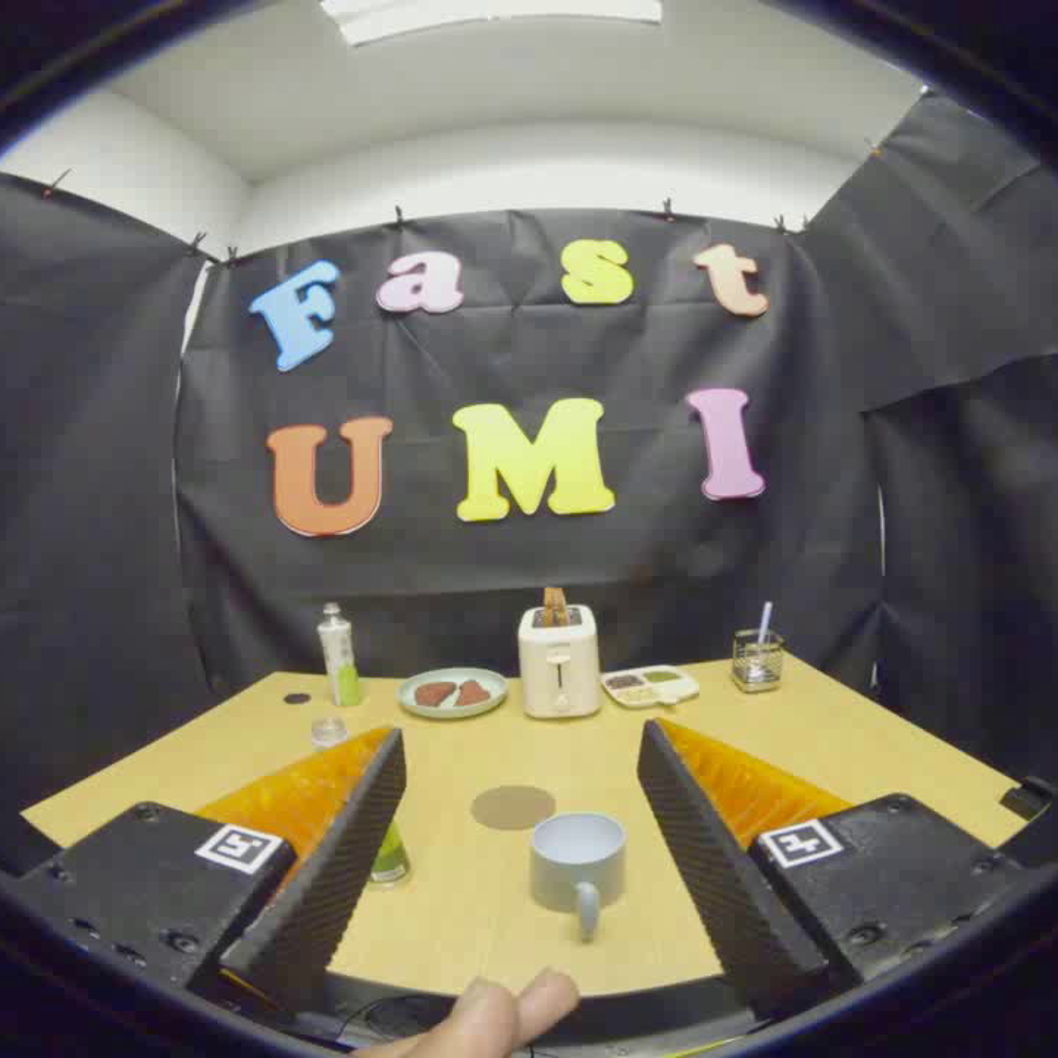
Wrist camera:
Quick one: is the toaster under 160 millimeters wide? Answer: yes
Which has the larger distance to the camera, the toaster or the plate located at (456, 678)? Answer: plate
